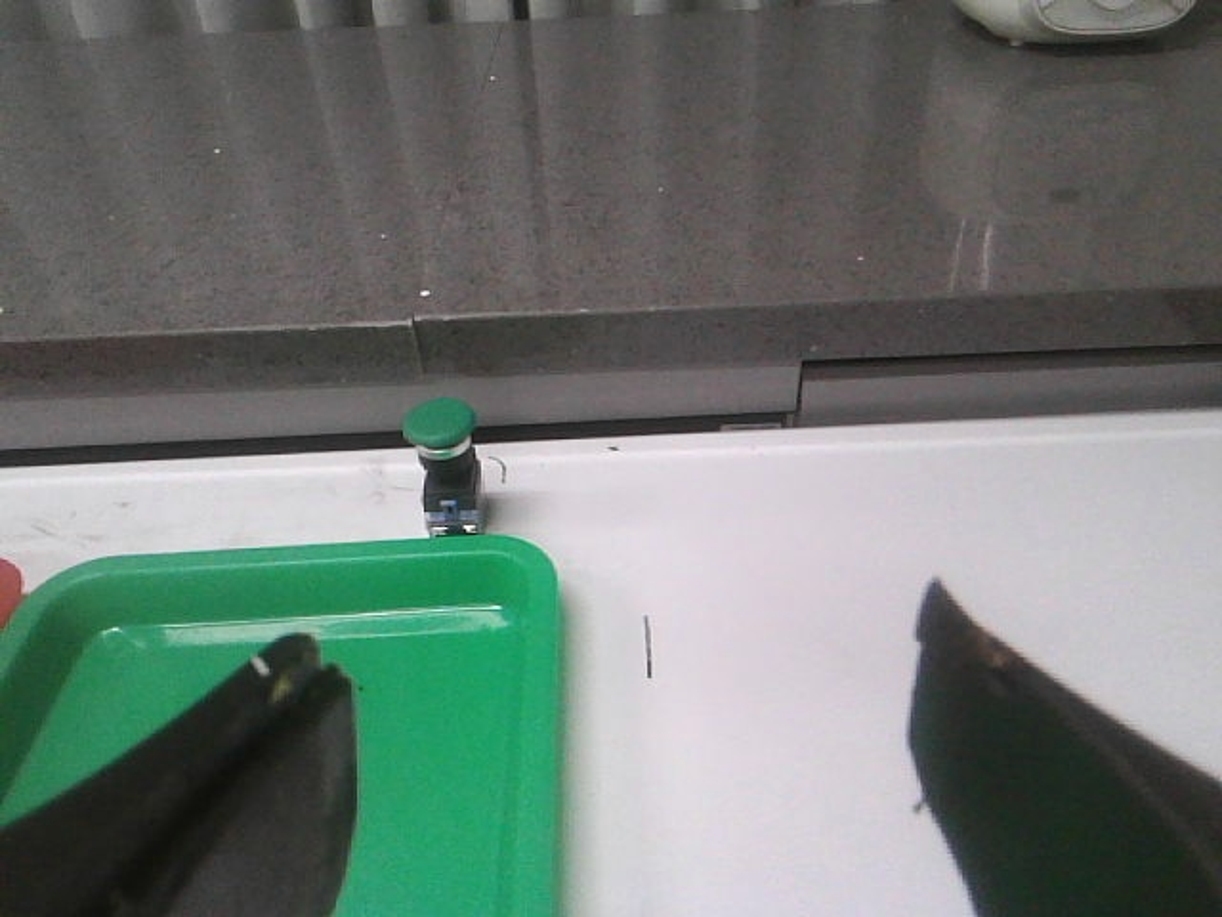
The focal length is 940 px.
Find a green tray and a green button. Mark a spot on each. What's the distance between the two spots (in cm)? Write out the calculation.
Green tray: pixel (443, 625), depth ≈ 47.6 cm
Green button: pixel (443, 421), depth ≈ 49.0 cm
Difference in the image plane ≈ 10.3 cm
Depth difference = 49.0 - 47.6 = 1.4 cm
Total distance = sqrt(difference in the image plane^2 + depth difference^2) = sqrt(10.3^2 + 1.4^2) = 10.4 cm
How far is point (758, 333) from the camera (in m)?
0.54
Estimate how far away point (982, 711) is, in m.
0.10
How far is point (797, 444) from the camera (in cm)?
58.2
